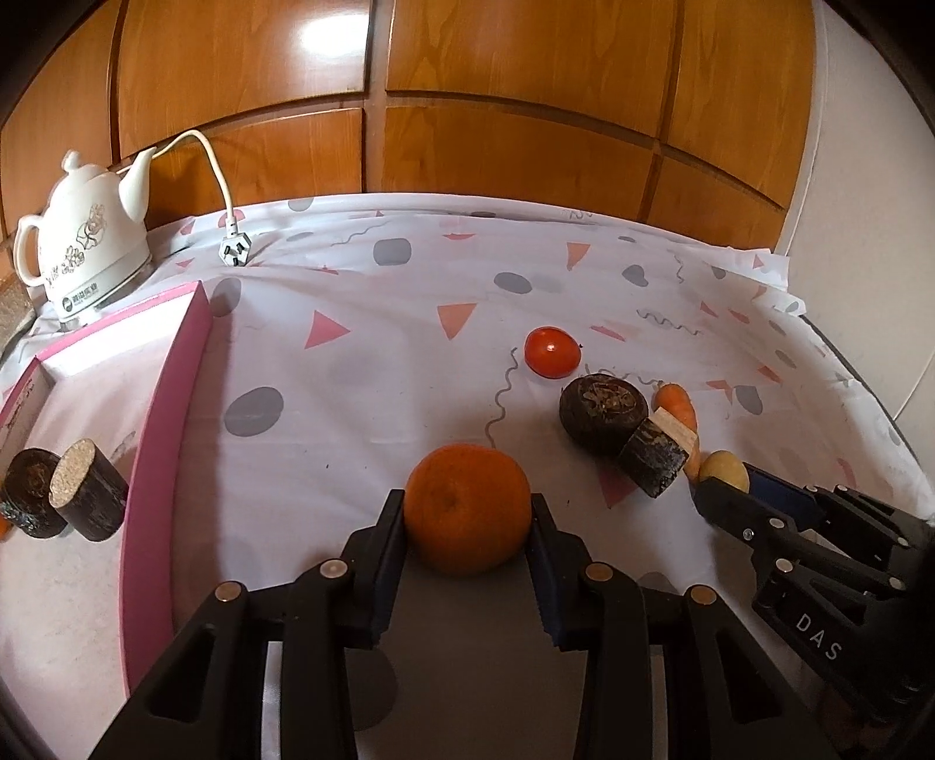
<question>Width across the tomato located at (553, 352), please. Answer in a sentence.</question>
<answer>The real-world width of the tomato located at (553, 352) is close to 1.2 in.</answer>
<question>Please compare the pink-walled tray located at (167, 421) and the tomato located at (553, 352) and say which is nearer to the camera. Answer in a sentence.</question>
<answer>Between the pink-walled tray located at (167, 421) and the tomato located at (553, 352), the one closer to the camera is the pink-walled tray.</answer>
